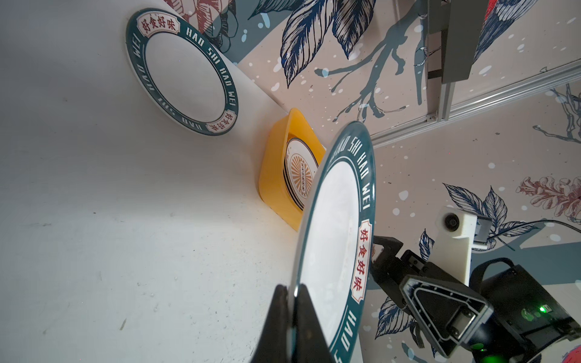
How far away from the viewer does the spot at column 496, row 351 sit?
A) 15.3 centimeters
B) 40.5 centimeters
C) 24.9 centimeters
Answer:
C
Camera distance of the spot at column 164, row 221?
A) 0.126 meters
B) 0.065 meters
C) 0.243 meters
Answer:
C
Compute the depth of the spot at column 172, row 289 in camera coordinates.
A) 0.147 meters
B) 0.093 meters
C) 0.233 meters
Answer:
C
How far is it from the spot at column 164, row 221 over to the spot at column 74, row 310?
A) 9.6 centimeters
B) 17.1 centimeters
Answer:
A
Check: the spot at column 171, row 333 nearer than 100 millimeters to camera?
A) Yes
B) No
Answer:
B
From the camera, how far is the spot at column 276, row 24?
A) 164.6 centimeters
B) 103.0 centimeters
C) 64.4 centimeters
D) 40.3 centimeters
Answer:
D
